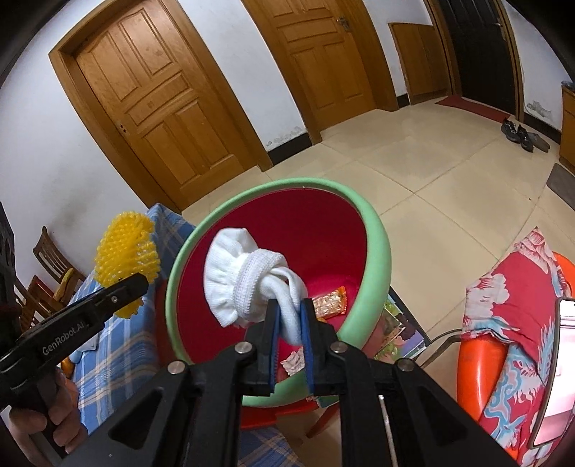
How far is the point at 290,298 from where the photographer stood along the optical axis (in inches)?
4.60

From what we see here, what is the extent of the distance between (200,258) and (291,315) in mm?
207

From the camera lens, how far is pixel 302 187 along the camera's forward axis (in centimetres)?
24.8

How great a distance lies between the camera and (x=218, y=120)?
1419 millimetres

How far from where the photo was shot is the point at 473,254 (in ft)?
1.94

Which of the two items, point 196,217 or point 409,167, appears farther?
point 196,217

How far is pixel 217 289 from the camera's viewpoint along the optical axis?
0.13m

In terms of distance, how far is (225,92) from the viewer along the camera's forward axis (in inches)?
44.75

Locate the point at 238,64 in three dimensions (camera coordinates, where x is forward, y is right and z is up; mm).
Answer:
(1033, -322, 1211)

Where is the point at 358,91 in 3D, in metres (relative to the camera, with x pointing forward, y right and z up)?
(1.579, 0.654, 1.469)

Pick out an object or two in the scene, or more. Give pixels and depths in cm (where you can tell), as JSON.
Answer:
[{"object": "orange snack wrapper", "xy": [329, 302], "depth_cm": 38.7}, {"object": "bunched white knitted sock", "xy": [244, 280], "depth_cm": 11.9}, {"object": "crumpled pinkish scrap", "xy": [293, 361], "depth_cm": 31.4}, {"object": "red floral cloth", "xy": [510, 316]}]

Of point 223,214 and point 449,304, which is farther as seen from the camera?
point 449,304

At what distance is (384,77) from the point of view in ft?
4.48

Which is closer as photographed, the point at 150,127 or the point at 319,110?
the point at 150,127

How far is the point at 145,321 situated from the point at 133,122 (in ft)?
5.82

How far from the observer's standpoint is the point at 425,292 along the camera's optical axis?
0.61 metres

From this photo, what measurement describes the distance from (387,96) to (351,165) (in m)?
1.07

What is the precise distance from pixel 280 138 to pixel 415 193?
1.05 m
